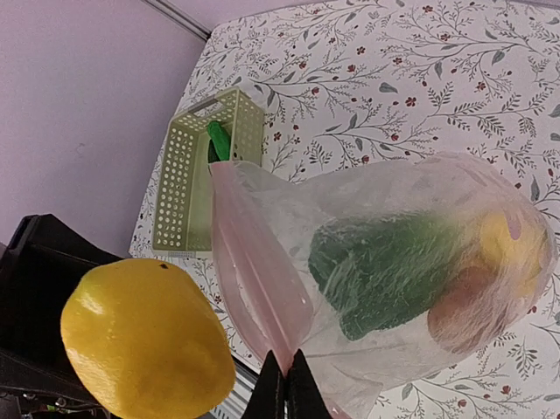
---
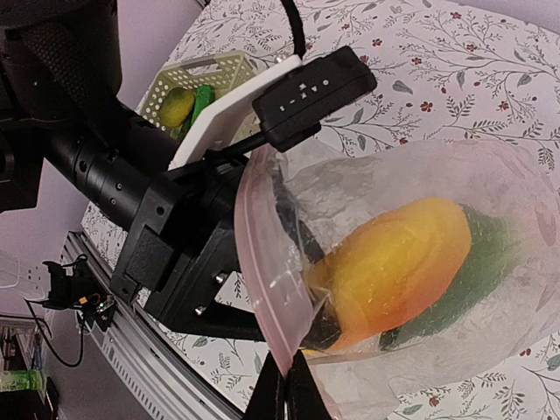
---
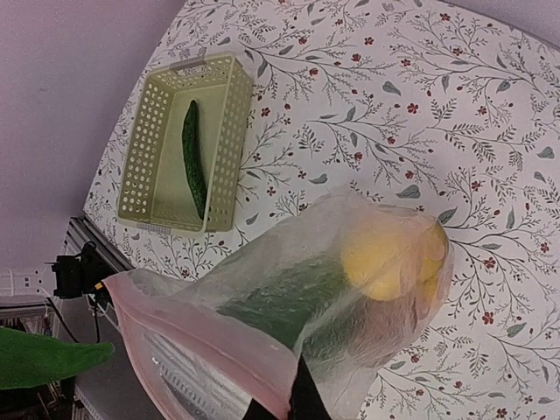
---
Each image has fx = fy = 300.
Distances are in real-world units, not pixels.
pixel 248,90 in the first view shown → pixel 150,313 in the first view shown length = 58.0cm.
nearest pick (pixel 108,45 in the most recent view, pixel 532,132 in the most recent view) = Pixel 532,132 in the most recent view.
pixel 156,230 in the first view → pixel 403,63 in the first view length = 53.1cm.
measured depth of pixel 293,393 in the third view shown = 6.6cm.
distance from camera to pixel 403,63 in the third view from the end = 39.8cm.
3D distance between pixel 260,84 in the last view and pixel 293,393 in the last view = 49.9cm.
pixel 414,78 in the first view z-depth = 38.4cm.
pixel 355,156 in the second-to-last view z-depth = 36.7cm.
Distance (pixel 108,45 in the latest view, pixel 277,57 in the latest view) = 43.3cm.
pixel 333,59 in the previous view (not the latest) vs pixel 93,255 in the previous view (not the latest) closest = Pixel 333,59 in the previous view (not the latest).
